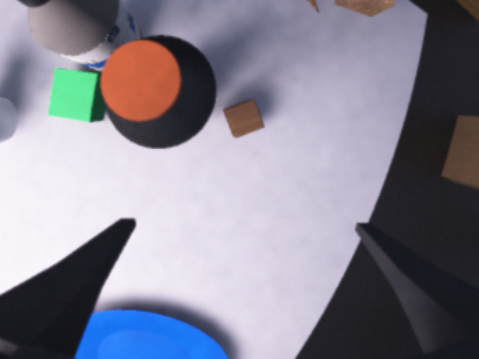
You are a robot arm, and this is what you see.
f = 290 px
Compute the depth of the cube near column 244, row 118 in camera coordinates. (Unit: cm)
It's 27.4 centimeters away.
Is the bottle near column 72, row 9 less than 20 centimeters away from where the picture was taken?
yes
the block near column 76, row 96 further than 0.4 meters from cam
no
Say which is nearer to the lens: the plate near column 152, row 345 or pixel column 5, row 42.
pixel column 5, row 42
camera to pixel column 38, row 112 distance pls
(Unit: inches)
Depth: 10.4 inches.
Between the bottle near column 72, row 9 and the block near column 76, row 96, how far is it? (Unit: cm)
approx 11.7 centimeters
